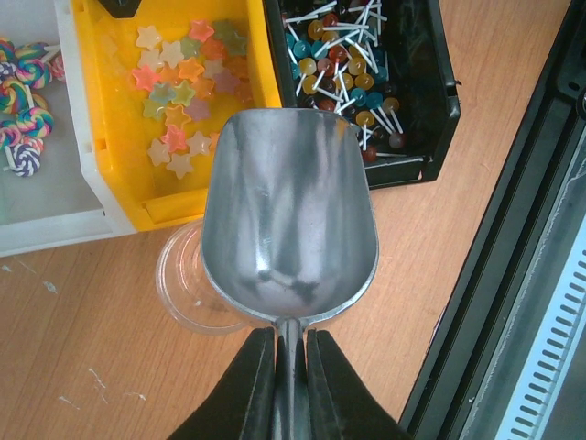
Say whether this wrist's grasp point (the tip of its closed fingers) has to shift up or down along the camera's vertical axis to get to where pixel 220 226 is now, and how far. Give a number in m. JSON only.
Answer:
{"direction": "up", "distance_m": 0.033}

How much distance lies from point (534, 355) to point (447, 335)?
3.39 inches

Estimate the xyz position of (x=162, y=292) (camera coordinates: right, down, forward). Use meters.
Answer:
(-0.089, 0.049, 0.249)

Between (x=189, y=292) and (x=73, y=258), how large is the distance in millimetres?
100

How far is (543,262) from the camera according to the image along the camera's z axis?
0.330m

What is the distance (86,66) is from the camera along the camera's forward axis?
22.4cm

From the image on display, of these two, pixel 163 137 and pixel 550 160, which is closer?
pixel 163 137

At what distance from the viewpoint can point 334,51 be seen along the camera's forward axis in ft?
0.989

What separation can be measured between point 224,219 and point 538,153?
0.335 metres

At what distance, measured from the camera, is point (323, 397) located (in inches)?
2.39

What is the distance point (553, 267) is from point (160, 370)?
1.202 feet

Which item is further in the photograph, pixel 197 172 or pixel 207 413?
pixel 197 172

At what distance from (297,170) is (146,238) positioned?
211mm

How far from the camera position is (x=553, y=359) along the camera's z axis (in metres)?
0.330

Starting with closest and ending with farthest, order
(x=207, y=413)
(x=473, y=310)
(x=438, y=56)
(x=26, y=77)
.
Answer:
(x=207, y=413), (x=438, y=56), (x=26, y=77), (x=473, y=310)

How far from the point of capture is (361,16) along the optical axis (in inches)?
11.66

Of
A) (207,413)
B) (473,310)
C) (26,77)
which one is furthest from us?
(473,310)

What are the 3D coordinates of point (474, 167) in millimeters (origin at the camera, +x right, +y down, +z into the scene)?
(170, -50, 326)

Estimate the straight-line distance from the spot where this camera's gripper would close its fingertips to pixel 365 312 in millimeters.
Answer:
235

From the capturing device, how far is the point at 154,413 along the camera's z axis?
30.1 centimetres

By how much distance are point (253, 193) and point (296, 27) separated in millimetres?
233

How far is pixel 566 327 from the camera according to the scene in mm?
331

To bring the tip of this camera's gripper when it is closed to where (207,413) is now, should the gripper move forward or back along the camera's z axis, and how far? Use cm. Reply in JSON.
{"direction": "back", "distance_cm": 4.0}

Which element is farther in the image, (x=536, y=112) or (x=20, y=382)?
(x=536, y=112)

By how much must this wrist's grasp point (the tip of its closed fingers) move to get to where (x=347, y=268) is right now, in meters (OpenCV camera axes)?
(0.018, -0.019, 0.022)

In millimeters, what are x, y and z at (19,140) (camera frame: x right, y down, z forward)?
(-216, -65, 283)

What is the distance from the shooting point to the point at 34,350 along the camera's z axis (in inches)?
11.58
